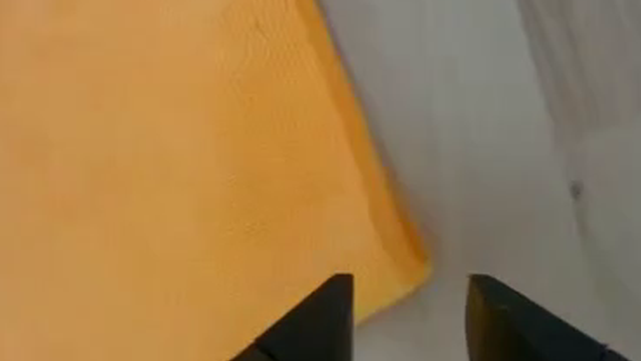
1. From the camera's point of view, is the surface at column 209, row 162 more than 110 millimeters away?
yes
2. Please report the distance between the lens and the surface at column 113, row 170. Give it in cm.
18.8 centimeters
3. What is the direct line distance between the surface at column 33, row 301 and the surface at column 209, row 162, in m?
0.080 meters
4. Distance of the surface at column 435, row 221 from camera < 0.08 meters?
no
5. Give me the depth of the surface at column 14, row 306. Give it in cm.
19.7 centimeters
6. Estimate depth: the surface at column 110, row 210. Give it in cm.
18.8 centimeters
